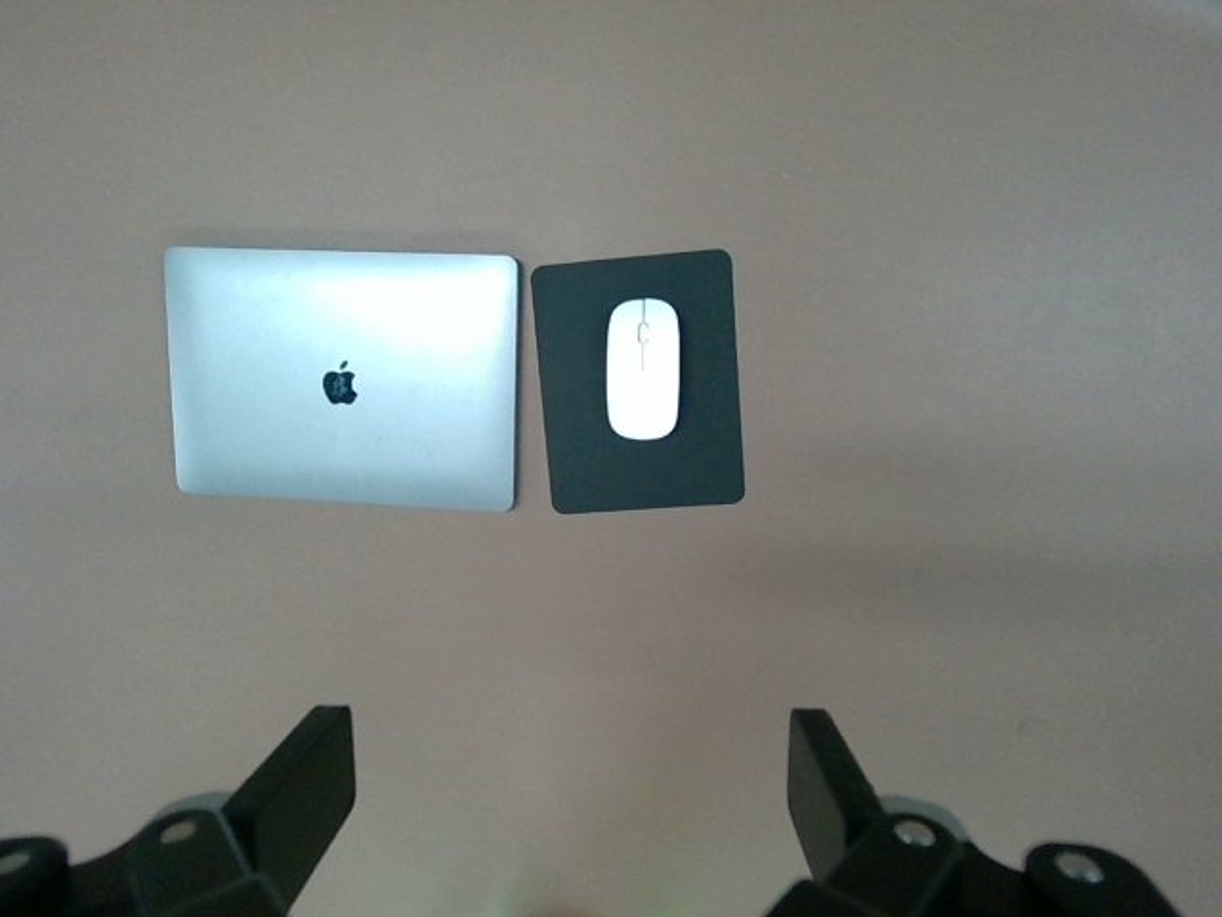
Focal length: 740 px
From where this photo was taken, how far away is the silver laptop? (in centimetres) -> Looks like 62.7 centimetres.
Need to know how long the silver laptop is before moving on. (in centimetres) -> Around 30.6 centimetres, longest side.
For my lab report, what is the width of the white mouse? (in centimetres) -> I'd say 5.9 centimetres.
I want to know how far the white mouse is from the camera. (in centimetres) -> Roughly 59.4 centimetres from the viewpoint.
Please check if the silver laptop's width goes beyond 10 centimetres. True or false? -> true
